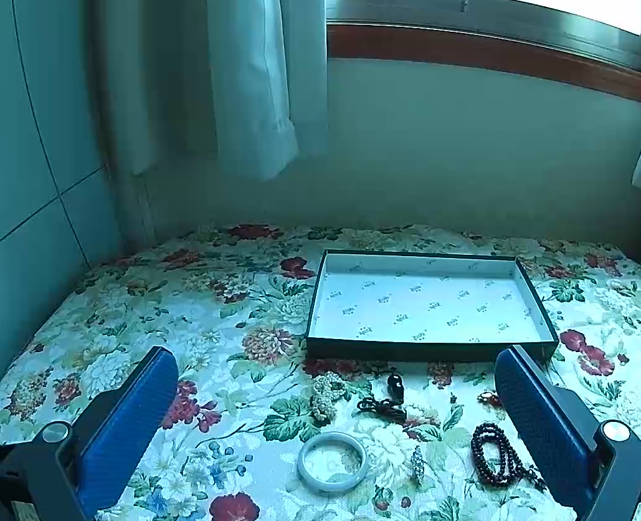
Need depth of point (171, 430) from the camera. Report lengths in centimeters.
38 cm.

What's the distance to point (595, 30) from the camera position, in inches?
25 in.

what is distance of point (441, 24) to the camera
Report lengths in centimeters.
70 cm.

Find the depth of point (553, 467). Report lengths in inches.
3 in.

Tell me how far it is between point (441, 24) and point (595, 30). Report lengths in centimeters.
42 cm.

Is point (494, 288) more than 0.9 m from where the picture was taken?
Nope.

